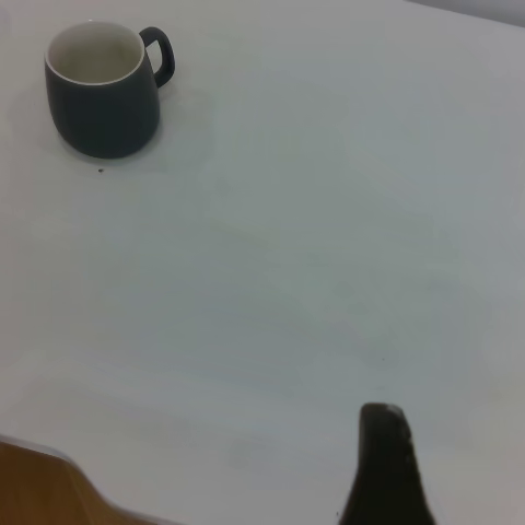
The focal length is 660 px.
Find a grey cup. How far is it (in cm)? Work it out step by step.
Position in the image: (102, 92)
Edges: (98, 158), (114, 23)
Size in the image = √((114 - 98)² + (158 - 23)²) = 136 px
Actual size ≈ 11.4 cm
Distance = focal length · actual size / size in the image = 660 · 11.4 / 136 = 55.3 cm
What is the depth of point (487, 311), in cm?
53.7
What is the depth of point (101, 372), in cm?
49.4
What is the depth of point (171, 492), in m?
0.45
